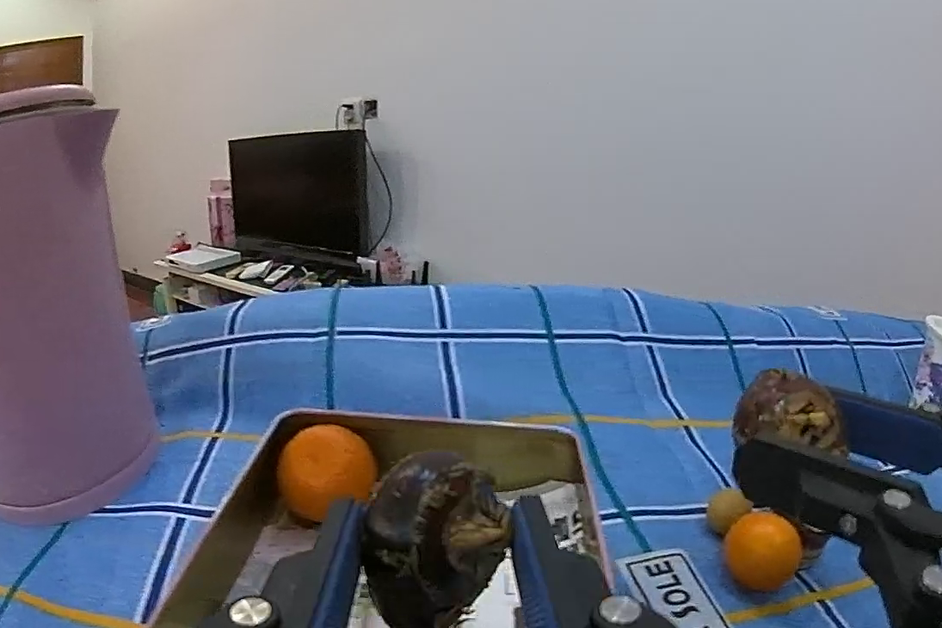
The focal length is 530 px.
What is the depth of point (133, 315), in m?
2.83
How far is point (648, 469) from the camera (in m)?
0.29
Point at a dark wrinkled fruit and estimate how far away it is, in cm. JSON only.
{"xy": [439, 533], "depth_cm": 10.8}
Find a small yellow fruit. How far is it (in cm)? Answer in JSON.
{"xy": [730, 506], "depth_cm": 23.7}
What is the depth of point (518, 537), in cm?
10.8
